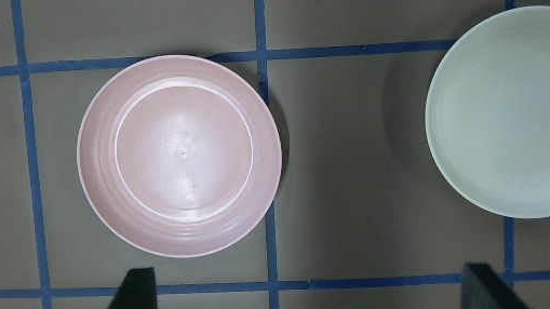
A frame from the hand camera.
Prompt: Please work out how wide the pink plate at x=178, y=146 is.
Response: About 20.5 cm

